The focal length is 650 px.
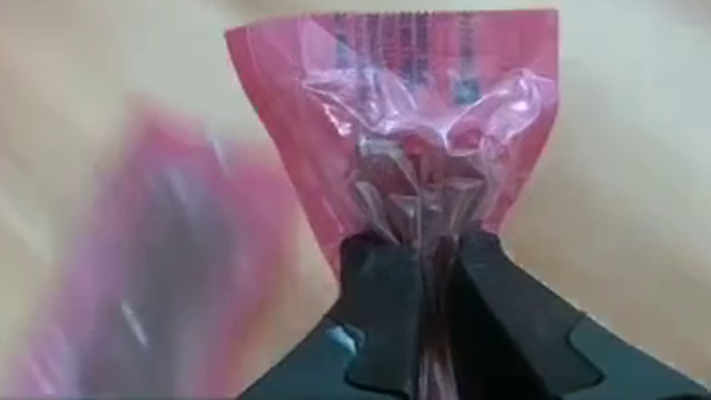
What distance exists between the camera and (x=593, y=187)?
0.512 feet

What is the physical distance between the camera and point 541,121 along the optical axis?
0.108m

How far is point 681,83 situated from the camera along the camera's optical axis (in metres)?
0.153

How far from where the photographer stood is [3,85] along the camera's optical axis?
18.8 cm

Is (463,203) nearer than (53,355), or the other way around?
(463,203)

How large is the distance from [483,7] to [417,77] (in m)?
0.066

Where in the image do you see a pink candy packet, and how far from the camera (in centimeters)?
[407, 103], 10.6 centimeters

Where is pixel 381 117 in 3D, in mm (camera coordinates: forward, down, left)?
(105, -13, -4)

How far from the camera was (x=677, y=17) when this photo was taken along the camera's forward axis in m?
0.153

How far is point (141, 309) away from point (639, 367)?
0.138m

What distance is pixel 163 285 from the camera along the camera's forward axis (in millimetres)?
173

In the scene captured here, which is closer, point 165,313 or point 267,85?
point 267,85

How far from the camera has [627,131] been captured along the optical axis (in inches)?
6.10

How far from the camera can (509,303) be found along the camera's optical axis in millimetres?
79

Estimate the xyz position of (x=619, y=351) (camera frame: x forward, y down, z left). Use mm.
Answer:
(68, 16, -28)

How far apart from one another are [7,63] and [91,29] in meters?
0.027

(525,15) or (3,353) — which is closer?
(525,15)

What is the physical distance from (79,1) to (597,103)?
0.144 meters
